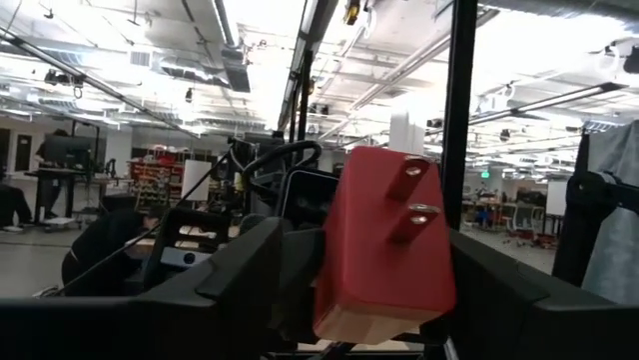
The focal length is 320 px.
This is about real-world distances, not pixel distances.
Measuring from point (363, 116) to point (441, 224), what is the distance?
4833 mm

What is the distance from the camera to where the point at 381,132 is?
4792 mm

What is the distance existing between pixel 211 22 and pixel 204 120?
1699mm

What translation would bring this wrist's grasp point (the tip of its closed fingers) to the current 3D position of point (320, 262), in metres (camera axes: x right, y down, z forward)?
(-0.010, 0.011, 0.014)

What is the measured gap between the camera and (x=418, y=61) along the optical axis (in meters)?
3.635

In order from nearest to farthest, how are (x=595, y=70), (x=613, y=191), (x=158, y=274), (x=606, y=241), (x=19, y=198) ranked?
(x=158, y=274), (x=613, y=191), (x=606, y=241), (x=595, y=70), (x=19, y=198)

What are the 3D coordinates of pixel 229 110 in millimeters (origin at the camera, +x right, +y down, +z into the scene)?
(-1397, -1091, 4896)

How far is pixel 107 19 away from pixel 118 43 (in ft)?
1.514

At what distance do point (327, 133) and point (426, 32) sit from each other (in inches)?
79.68

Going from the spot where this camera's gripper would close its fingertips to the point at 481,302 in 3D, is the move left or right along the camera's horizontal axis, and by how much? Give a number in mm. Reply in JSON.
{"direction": "right", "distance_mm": 26}

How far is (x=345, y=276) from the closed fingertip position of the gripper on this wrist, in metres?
0.033

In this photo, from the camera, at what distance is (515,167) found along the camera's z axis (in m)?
4.753

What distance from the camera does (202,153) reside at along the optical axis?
4912 mm

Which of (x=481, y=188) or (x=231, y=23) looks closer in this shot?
(x=231, y=23)

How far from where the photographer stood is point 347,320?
0.278 feet

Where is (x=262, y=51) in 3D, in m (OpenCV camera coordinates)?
(-0.712, -1.572, 3.872)

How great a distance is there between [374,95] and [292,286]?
4724 millimetres

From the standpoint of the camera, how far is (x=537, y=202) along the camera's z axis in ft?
15.219

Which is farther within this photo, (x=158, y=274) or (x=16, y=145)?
(x=16, y=145)

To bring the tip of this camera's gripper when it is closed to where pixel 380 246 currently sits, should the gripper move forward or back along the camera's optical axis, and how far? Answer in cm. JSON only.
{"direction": "back", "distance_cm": 2.8}

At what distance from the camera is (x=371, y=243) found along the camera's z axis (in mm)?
81

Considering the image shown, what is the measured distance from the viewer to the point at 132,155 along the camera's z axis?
479.1cm

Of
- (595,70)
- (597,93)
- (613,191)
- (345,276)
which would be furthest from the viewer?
(597,93)

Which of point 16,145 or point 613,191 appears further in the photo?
point 16,145

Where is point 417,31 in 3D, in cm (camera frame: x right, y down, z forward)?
(97.6, -152.7, 325.4)

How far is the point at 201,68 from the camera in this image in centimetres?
440.1

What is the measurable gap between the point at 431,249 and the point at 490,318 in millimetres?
20
